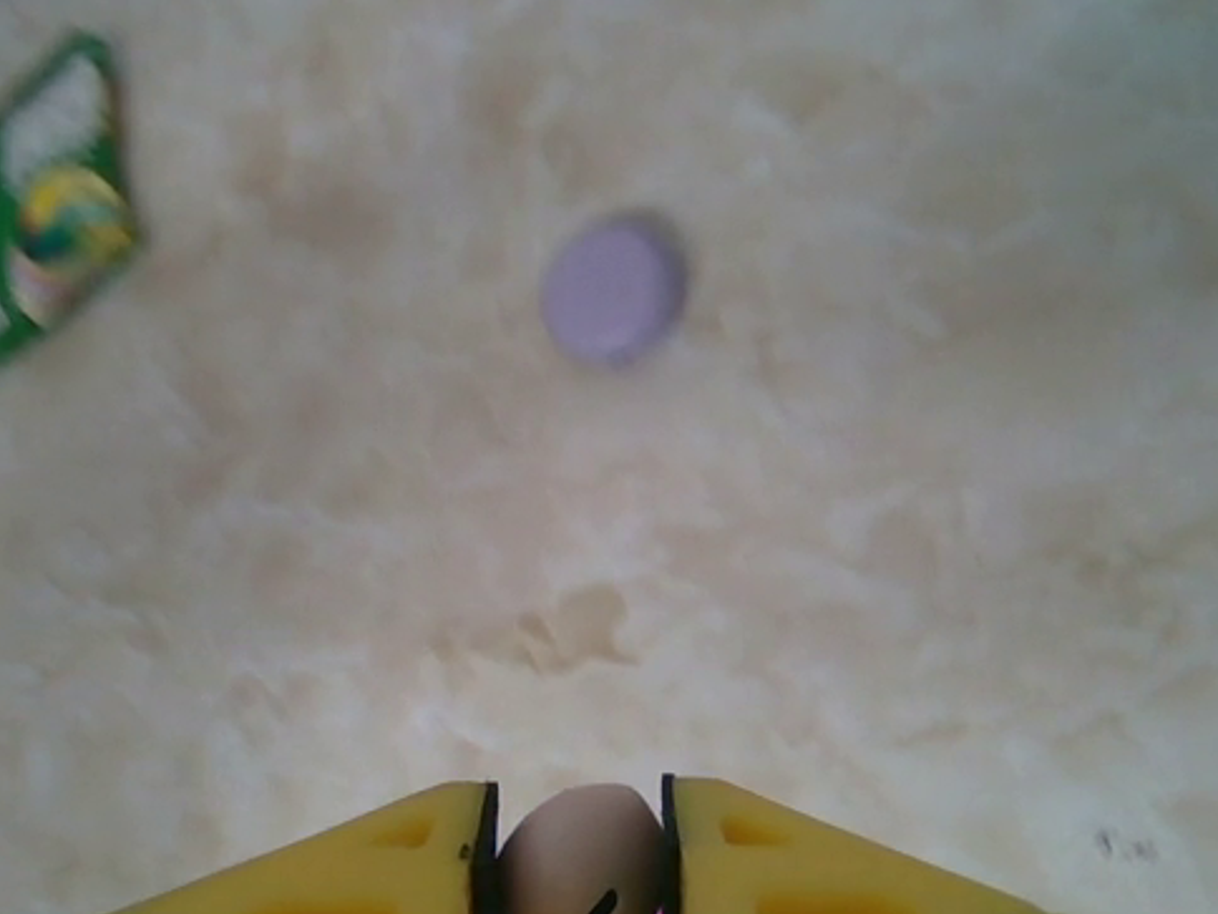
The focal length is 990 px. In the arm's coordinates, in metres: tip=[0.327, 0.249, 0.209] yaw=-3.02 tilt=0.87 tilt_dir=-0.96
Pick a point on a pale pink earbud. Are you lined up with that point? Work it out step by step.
Pale pink earbud: at (580, 864)
Where the gripper would land, going straight down: (581, 833)
Gap right in the image ~ 0.005 m
Gap up in the image ~ -0.003 m
Image right, in the arm's axes = (cos(yaw), sin(yaw)) = (cos(-3.02), sin(-3.02)) = (-0.993, -0.121)
Image up, in the arm's axes = (-sin(yaw), cos(yaw)) = (0.121, -0.993)
Move = gap right * image right + gap up * image up = 0.005 * (-0.993, -0.121) + (-0.003) * (0.121, -0.993) = (-0.005, 0.002) m
Target = tip + move = (0.327, 0.249) + (-0.005, 0.002) = (0.322, 0.251) m
Distance to move = sqrt((-0.005)**2 + 0.002**2) = 0.005 m
Lined up (within 0.02 m)? 0.005 < 0.02, so yes
